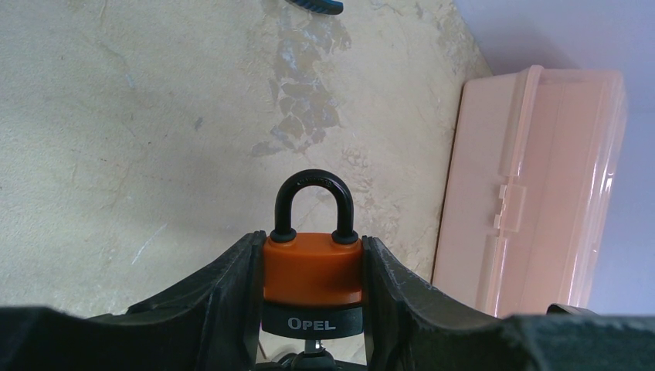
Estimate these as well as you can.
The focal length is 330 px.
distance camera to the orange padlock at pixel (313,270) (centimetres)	13.2
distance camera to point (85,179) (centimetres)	21.2
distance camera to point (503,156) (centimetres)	50.4
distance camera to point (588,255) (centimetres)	46.2
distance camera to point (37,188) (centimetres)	19.5
